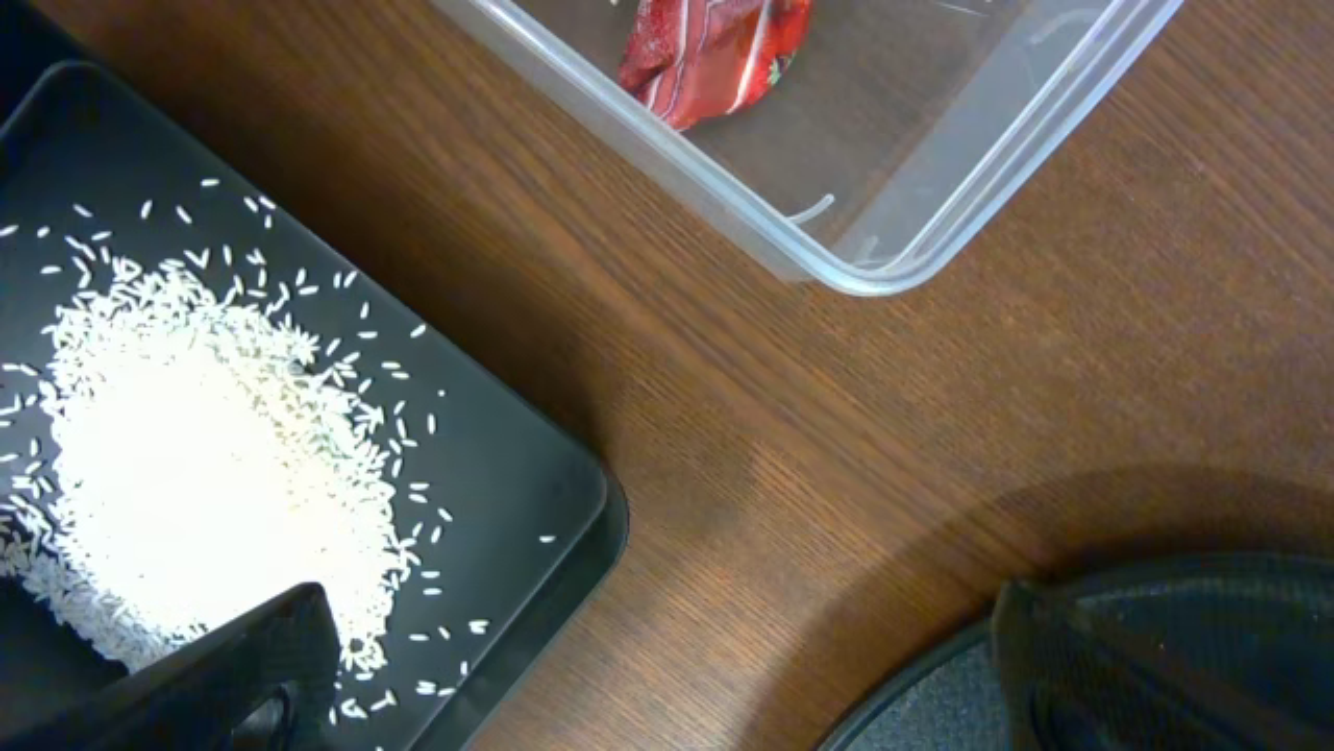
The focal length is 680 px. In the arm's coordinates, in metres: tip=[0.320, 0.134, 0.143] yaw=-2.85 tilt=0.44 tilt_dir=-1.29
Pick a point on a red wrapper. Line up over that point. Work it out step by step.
Red wrapper: at (711, 51)
Spot straight below the gripper: (665, 462)
Gap right in the image ~ 0.014 m
Gap up in the image ~ 0.136 m
Image right, in the arm's axes = (cos(yaw), sin(yaw)) = (cos(-2.85), sin(-2.85)) = (-0.958, -0.287)
Image up, in the arm's axes = (-sin(yaw), cos(yaw)) = (0.287, -0.958)
Move = gap right * image right + gap up * image up = 0.014 * (-0.958, -0.287) + 0.136 * (0.287, -0.958) = (0.026, -0.134) m
Goal = tip + move = (0.320, 0.134) + (0.026, -0.134) = (0.346, 0.000) m
Length of the move = sqrt(0.026**2 + (-0.134)**2) = 0.136 m
Lined up already (within 0.02 m)? 0.136 >= 0.02, so no
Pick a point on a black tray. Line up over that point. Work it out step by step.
Black tray: at (99, 155)
Spot straight below the gripper: (665, 462)
Gap right in the image ~ -0.201 m
Gap up in the image ~ 0.107 m
Image right, in the arm's axes = (cos(yaw), sin(yaw)) = (cos(-2.85), sin(-2.85)) = (-0.958, -0.287)
Image up, in the arm's axes = (-sin(yaw), cos(yaw)) = (0.287, -0.958)
Move = gap right * image right + gap up * image up = -0.201 * (-0.958, -0.287) + 0.107 * (0.287, -0.958) = (0.223, -0.045) m
Goal = tip + move = (0.320, 0.134) + (0.223, -0.045) = (0.543, 0.089) m
Length of the move = sqrt(0.223**2 + (-0.045)**2) = 0.227 m
Lined up already (within 0.02 m)? 0.227 >= 0.02, so no
